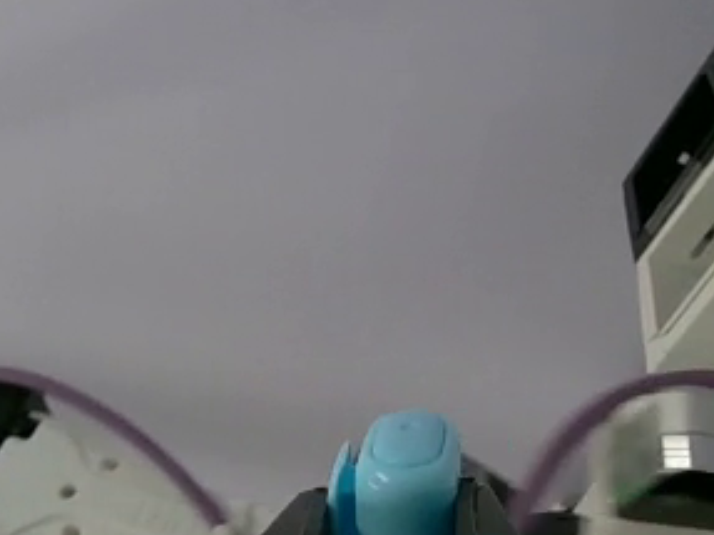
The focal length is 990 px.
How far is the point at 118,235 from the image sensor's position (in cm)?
76.4

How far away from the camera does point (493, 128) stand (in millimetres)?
710

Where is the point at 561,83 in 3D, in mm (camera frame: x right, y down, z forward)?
(143, -127, 696)

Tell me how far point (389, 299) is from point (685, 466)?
0.53m

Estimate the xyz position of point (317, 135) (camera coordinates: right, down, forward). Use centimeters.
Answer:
(-2.7, -9.3, 72.6)

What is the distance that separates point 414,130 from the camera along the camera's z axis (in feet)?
2.35

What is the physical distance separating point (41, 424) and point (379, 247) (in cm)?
36.5

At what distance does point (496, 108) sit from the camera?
706 mm

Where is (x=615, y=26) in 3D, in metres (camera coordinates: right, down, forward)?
(0.177, -0.163, 0.680)

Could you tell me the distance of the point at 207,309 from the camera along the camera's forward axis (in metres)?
0.78

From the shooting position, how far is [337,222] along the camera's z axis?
74.4 centimetres

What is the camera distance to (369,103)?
0.71m

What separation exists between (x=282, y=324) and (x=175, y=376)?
0.327ft

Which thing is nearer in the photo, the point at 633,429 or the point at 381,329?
the point at 633,429

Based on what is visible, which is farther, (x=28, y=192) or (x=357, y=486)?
(x=28, y=192)

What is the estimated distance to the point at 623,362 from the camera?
29.60 inches

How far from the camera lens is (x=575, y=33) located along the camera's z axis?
0.69 m

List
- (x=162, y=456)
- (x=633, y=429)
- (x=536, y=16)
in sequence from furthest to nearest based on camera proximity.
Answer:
(x=536, y=16)
(x=162, y=456)
(x=633, y=429)

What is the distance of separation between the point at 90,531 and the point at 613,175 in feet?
1.52

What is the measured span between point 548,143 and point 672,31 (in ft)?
0.37

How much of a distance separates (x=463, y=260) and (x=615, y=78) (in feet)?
0.55

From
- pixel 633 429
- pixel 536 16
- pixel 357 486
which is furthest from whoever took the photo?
pixel 536 16

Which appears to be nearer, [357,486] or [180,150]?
[357,486]
